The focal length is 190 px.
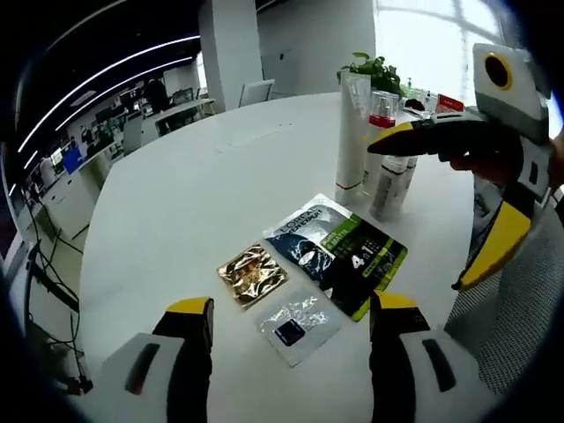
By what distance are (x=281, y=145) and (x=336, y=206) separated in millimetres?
265

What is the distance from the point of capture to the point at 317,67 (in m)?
2.27

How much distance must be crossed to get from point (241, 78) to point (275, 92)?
104.1 cm

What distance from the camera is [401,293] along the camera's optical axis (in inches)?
6.50

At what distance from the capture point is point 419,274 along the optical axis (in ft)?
0.58

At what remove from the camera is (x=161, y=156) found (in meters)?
0.54

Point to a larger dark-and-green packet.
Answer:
(339, 254)

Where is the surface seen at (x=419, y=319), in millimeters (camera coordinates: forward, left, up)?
(63, -66, -54)

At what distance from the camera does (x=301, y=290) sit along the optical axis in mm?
186

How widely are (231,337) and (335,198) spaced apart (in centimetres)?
24.0

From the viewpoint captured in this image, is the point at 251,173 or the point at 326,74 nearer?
the point at 251,173

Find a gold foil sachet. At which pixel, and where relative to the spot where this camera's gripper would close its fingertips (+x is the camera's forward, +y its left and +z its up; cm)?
[252, 273], offset (8.0, 3.6, -2.2)

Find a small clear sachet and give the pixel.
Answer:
(297, 325)

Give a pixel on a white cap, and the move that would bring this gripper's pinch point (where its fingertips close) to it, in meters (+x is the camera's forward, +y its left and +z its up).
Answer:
(392,185), offset (0.079, -0.135, 0.082)

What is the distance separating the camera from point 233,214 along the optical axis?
11.11 inches

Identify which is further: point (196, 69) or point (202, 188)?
point (196, 69)

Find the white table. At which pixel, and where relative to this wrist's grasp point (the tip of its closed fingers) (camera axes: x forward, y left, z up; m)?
[176, 194], offset (0.218, 0.227, 0.085)

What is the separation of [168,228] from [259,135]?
396mm

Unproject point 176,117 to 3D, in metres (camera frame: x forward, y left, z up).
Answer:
(2.564, 1.925, 1.634)

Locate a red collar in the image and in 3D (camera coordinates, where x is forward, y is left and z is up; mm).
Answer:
(382,121), at (207, -130, 121)

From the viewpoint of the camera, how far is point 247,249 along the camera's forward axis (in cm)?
23.0

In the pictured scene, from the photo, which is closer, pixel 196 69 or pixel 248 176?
pixel 248 176

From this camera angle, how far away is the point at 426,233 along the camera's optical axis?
8.71 inches
